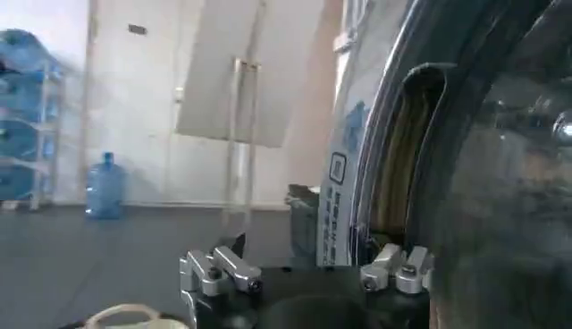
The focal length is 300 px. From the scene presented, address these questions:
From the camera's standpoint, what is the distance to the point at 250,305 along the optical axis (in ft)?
0.410

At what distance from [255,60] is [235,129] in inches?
12.82

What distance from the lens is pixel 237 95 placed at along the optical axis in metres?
1.329

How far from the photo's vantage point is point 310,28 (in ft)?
4.727

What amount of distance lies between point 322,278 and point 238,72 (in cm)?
129.0

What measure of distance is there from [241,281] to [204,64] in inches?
49.65

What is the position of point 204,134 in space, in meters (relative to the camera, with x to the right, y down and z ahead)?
(-0.387, -0.162, 1.339)

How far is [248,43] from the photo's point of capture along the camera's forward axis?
4.293ft

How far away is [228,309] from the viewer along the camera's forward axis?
12.2 centimetres

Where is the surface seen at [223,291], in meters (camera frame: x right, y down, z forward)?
(-0.029, 0.054, 0.131)

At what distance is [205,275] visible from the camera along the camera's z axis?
5.27 inches

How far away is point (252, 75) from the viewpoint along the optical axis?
53.84 inches

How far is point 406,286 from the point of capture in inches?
5.27

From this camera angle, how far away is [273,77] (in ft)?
4.675

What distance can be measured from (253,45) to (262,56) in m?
0.065

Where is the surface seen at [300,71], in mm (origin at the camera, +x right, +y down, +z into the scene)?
(56, -499, 1492)

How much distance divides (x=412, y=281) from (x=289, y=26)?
56.67 inches

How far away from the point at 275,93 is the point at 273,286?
139.2cm
